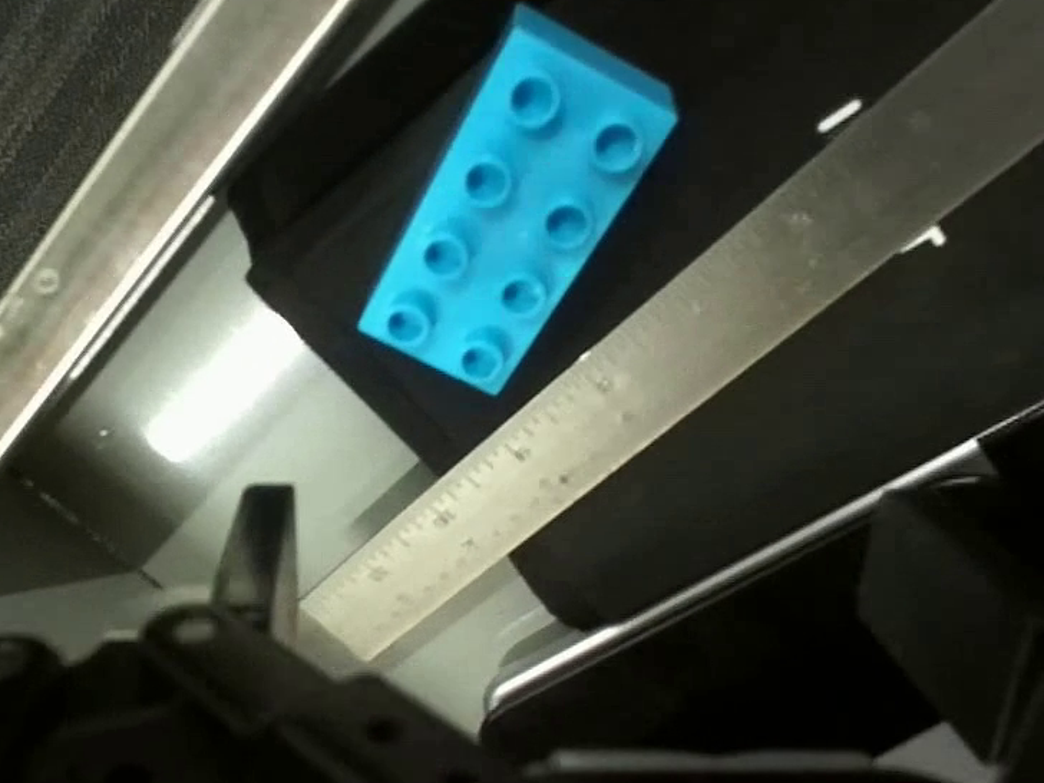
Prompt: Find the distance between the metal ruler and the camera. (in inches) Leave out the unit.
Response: 8.7

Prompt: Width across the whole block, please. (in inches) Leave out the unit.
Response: 1.4

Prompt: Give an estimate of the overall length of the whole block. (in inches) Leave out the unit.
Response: 2.7

